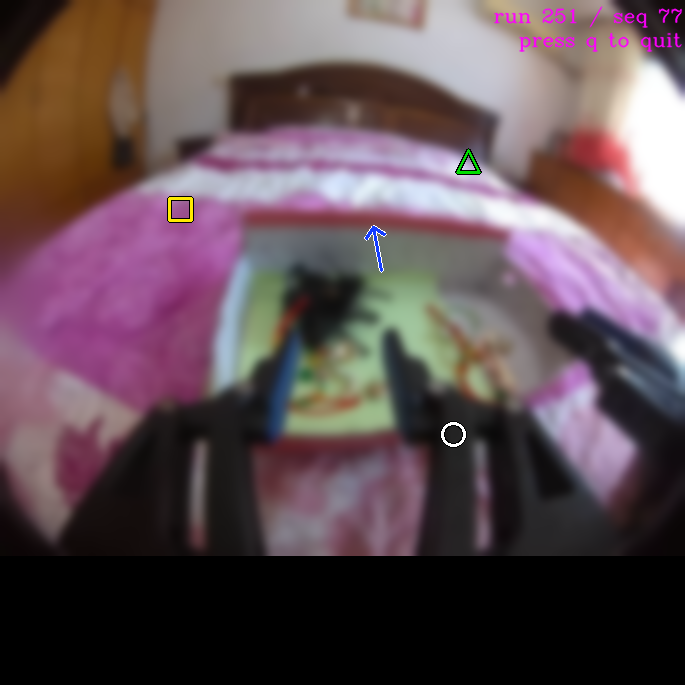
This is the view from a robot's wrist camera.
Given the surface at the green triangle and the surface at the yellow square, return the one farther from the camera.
the surface at the green triangle
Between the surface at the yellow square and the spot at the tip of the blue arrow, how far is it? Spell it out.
three hundred sixty-nine millimetres
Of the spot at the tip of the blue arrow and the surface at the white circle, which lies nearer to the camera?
the surface at the white circle
